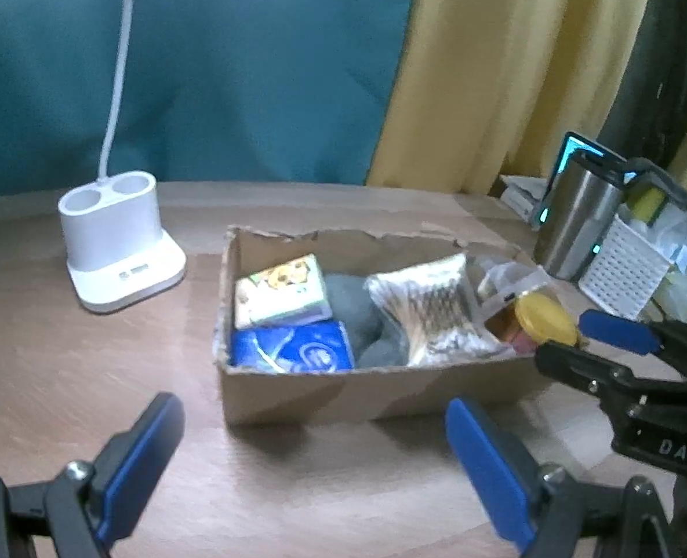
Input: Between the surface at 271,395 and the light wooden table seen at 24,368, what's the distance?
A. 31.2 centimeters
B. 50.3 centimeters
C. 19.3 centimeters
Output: C
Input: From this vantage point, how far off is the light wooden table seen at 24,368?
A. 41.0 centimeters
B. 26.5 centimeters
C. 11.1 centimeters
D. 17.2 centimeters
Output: D
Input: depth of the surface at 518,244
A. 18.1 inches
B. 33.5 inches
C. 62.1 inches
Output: A
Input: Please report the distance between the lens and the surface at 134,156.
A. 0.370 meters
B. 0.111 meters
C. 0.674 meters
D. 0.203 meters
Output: A
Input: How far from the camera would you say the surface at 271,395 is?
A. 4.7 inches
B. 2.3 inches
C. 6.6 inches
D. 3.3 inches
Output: C
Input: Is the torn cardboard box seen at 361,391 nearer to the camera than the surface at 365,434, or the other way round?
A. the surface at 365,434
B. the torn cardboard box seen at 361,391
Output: B
